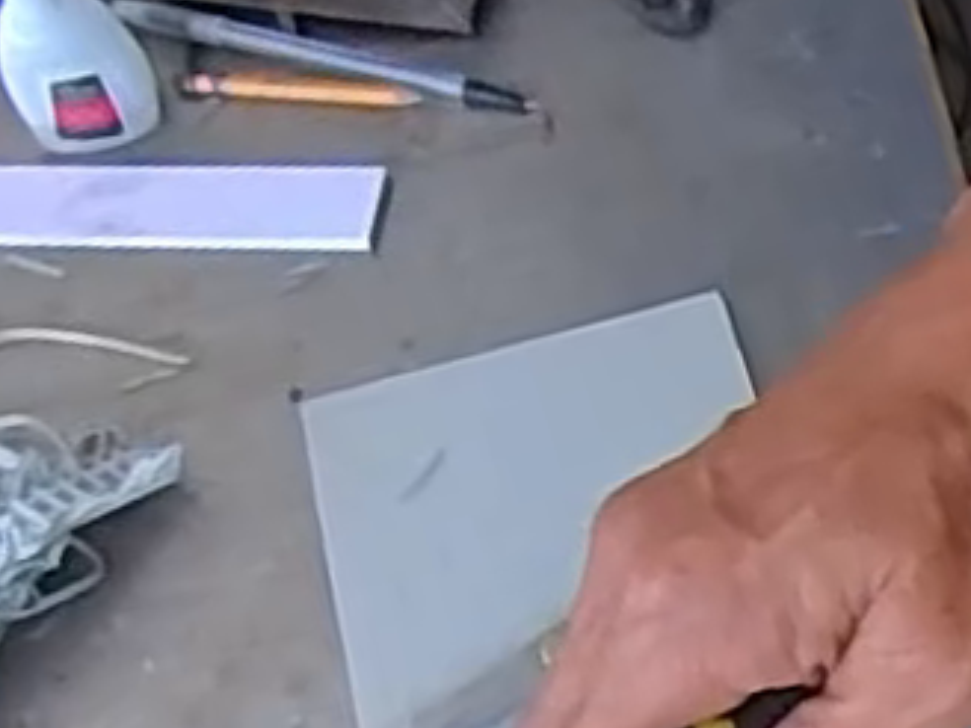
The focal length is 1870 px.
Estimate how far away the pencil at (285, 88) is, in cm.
65.3
